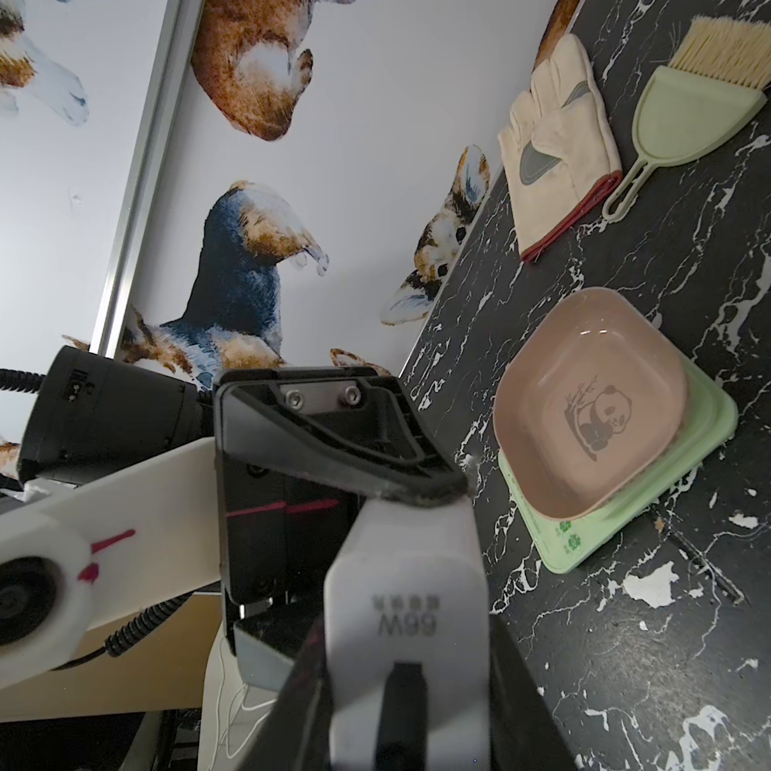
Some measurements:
What would you say the width of the pink panda-print dish at (554, 373) is? Answer in centimetres. Digits only. Answer: 14
